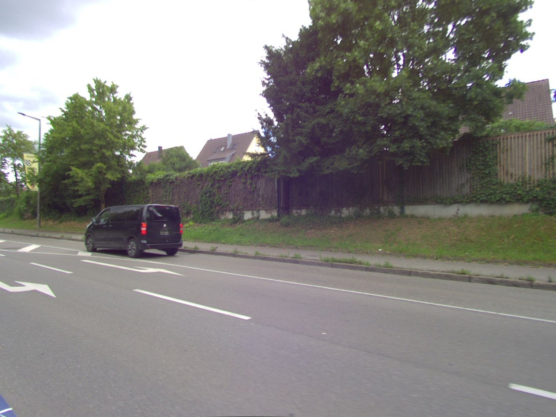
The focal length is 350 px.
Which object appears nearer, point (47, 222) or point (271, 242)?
point (271, 242)

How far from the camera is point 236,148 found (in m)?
52.4

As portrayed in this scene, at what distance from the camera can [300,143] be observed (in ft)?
48.0

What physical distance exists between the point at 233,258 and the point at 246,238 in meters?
4.15

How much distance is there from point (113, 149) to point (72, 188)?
296 inches

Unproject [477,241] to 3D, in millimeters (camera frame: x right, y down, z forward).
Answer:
(6535, 1057, 11936)

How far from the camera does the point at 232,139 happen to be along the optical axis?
180ft

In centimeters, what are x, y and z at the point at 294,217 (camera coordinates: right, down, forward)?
(84, 45, 1783)

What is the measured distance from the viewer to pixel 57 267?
951 cm

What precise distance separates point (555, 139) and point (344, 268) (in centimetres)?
874

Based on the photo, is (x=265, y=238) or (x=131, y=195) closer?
(x=265, y=238)

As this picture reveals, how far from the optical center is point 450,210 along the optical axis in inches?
569

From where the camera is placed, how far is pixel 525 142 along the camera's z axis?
42.7ft

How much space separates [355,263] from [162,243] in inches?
237

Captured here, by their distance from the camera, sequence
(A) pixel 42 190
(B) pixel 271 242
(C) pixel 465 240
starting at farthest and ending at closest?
(A) pixel 42 190, (B) pixel 271 242, (C) pixel 465 240

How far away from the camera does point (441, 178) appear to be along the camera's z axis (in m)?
14.7

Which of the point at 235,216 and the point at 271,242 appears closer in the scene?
the point at 271,242

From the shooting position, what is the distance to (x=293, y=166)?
52.8ft

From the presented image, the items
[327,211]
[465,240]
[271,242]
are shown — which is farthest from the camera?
[327,211]

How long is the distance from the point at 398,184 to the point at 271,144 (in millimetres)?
6342

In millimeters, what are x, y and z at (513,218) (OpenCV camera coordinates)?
(8218, 329, 12828)

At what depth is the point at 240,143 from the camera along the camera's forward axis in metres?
53.0

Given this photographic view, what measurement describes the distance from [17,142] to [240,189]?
127 ft
